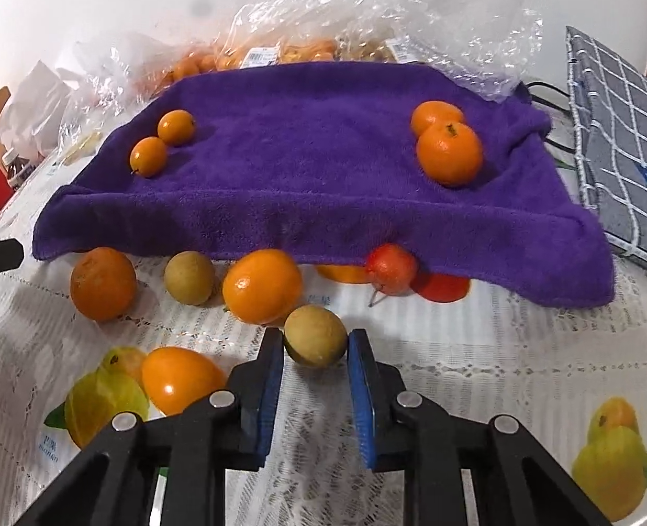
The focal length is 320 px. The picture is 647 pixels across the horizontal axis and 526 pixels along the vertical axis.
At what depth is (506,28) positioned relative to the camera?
0.20 meters

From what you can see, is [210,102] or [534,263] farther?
[210,102]

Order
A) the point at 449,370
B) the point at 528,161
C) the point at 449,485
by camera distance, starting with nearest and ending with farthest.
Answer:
the point at 449,485, the point at 449,370, the point at 528,161

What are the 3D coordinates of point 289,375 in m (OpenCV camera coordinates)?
(-0.014, 0.048, 0.132)

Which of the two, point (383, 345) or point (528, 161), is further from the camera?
point (528, 161)

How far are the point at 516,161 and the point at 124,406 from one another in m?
0.27

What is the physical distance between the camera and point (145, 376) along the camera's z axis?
116 millimetres

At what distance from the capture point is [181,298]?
147 millimetres

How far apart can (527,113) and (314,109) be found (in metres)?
0.18

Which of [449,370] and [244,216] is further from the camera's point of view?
[244,216]

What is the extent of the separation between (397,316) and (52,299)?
22.3 centimetres

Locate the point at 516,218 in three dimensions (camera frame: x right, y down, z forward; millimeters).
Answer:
(87, -20, 126)

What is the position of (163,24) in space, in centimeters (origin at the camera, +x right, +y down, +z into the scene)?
(-27.4, -41.1, 39.5)

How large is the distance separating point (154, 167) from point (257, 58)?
22.6 cm

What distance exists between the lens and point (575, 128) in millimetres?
202

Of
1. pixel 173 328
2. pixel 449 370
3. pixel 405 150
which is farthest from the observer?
pixel 405 150

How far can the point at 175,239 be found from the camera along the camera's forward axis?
170 mm

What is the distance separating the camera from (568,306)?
132mm

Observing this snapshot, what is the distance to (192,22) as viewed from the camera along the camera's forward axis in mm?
390

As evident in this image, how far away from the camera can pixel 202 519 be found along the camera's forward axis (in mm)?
39

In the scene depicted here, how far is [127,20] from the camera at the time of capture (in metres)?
0.39

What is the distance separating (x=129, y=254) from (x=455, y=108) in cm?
24.8

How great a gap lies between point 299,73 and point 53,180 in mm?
308
